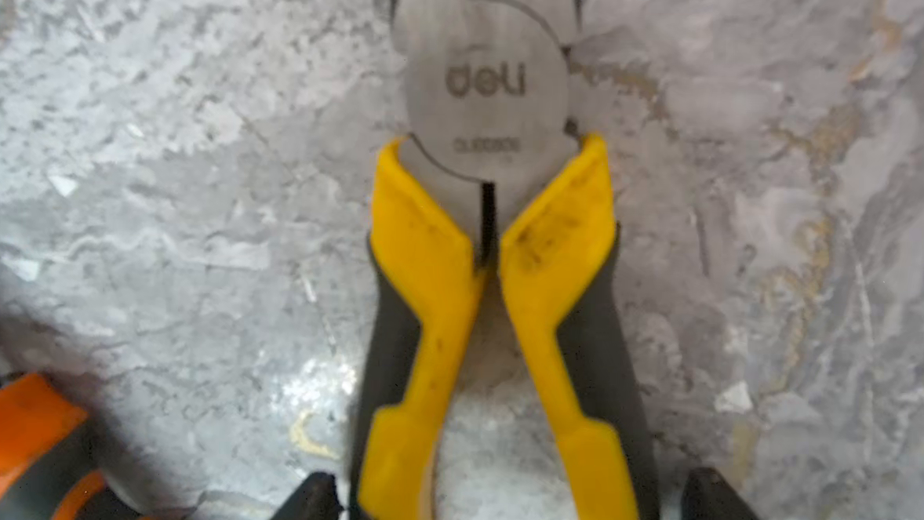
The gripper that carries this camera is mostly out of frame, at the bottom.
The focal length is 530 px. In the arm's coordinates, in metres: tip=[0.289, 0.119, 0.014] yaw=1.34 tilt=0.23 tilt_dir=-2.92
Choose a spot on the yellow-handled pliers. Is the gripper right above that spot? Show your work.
Yellow-handled pliers: at (490, 191)
Going straight down, the gripper lands at: (525, 475)
Offset right in the image ≈ -0.005 m
Offset up in the image ≈ 0.055 m
Image right, in the arm's axes = (cos(yaw), sin(yaw)) = (cos(1.34), sin(1.34)) = (0.229, 0.973)
Image up, in the arm's axes = (-sin(yaw), cos(yaw)) = (-0.973, 0.229)
Move = offset right × image right + offset up × image up = -0.005 × (0.229, 0.973) + 0.055 × (-0.973, 0.229) = (-0.055, 0.008) m
New position = tip + move = (0.289, 0.119) + (-0.055, 0.008) = (0.234, 0.127) m
Length of the move = √((-0.055)² + 0.008²) = 0.056 m
Lined up (within 0.02 m)? 0.056 ≥ 0.02, so no
